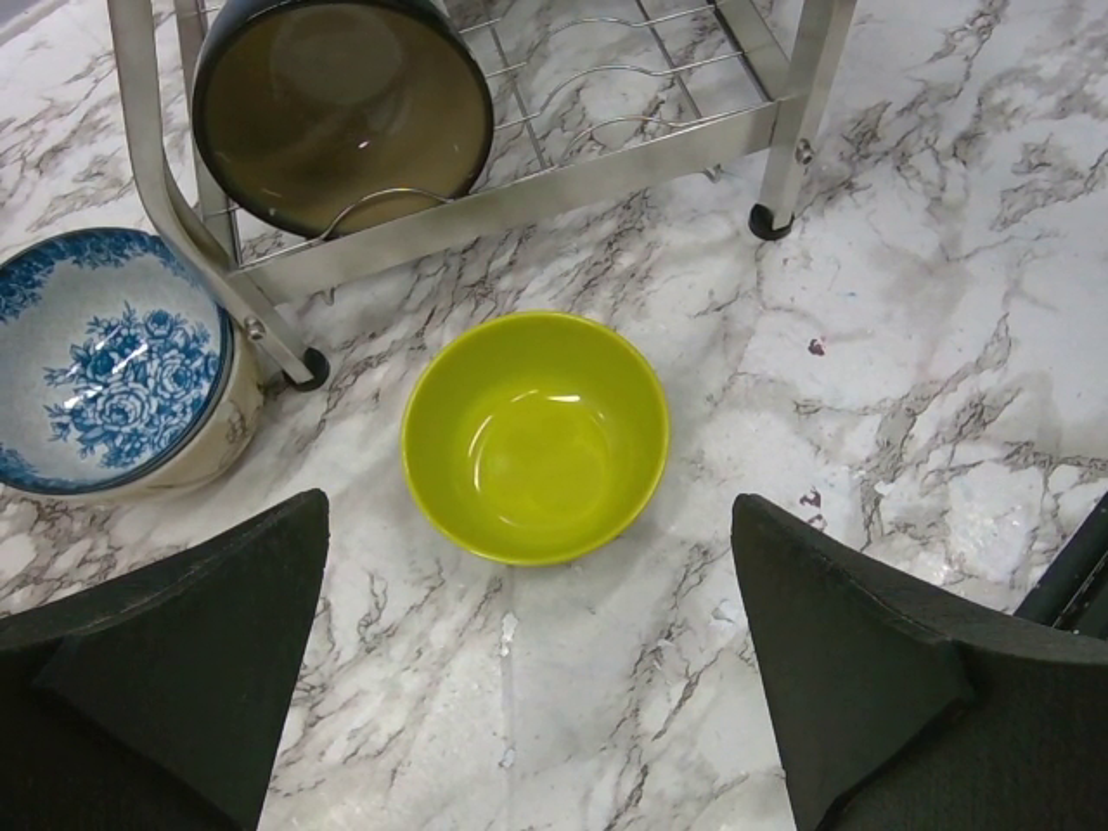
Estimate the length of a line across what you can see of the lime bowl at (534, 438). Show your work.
Real span ≈ 11.2 cm
Opposite edges: (402, 438), (669, 438)
Span in pixels = 669 − 402 = 267 px
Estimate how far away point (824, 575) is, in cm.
9.8
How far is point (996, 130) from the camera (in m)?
0.380
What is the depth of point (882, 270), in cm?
35.5
